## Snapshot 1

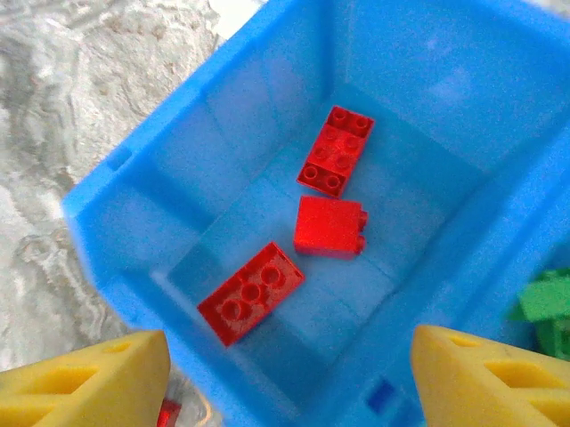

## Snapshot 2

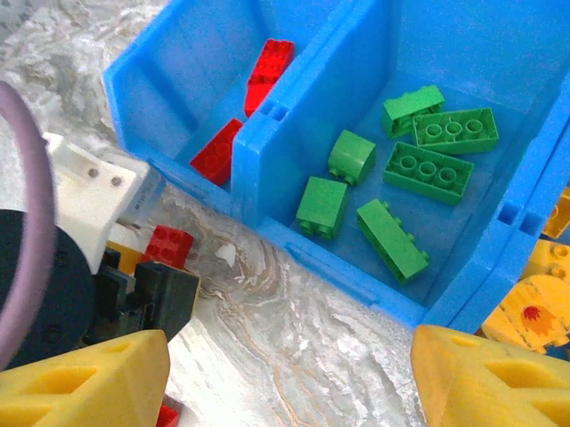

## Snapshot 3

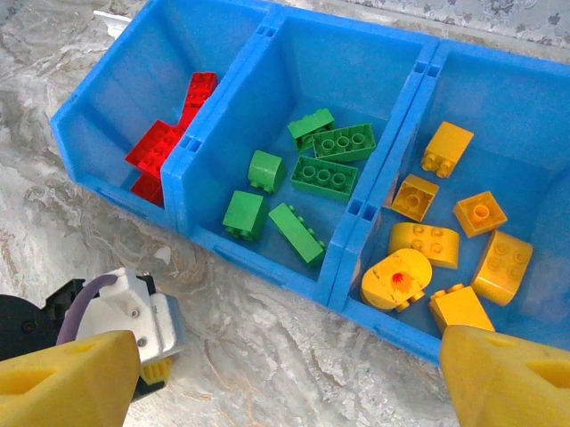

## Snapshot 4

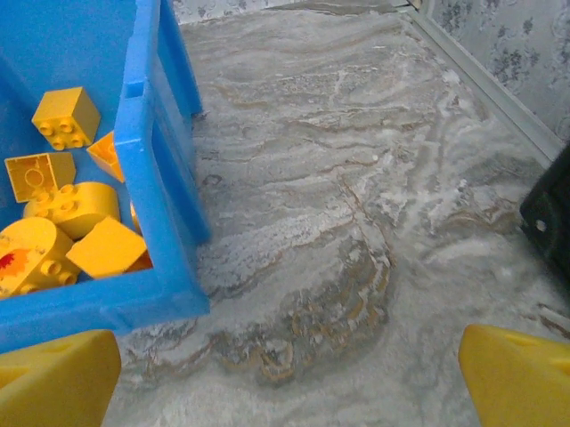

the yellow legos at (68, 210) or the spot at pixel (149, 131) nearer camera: spot at pixel (149, 131)
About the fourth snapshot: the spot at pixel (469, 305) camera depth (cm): 19.2
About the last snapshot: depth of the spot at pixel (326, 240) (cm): 22.4
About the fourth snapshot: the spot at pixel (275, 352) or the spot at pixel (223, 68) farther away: spot at pixel (223, 68)
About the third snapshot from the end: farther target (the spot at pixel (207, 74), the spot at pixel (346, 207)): spot at pixel (207, 74)
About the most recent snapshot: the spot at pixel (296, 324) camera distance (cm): 19.4
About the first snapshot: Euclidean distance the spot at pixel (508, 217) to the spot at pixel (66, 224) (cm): 29.3
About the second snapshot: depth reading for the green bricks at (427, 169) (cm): 28.6
